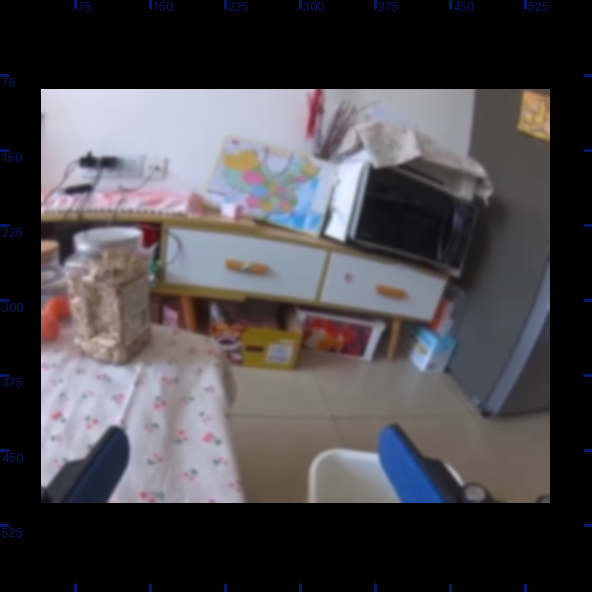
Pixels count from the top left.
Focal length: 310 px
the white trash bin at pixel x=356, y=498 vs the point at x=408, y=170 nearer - the white trash bin at pixel x=356, y=498
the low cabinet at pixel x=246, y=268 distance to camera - 89.7cm
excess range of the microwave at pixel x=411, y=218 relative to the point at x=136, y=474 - 71.8cm
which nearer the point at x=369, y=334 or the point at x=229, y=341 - the point at x=229, y=341
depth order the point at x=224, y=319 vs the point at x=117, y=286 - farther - the point at x=224, y=319
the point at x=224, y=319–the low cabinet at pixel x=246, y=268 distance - 17.8cm
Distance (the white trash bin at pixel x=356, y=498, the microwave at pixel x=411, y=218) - 81.1cm
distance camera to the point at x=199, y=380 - 34.2cm
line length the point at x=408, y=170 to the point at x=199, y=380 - 86.6cm
